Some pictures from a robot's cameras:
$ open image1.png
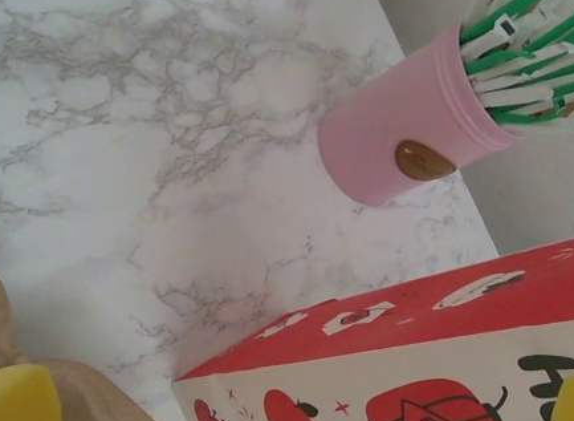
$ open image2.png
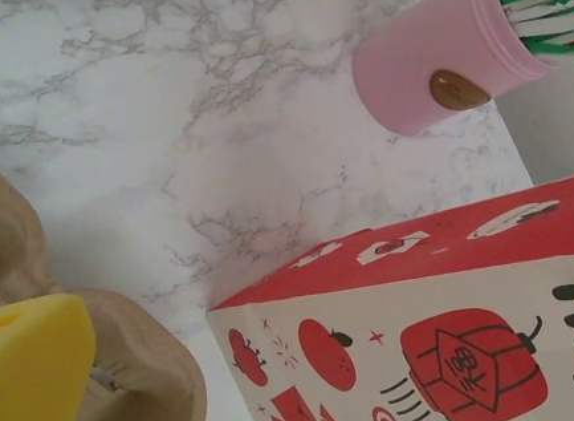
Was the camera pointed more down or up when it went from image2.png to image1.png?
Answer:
up
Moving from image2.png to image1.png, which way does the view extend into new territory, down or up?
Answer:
up
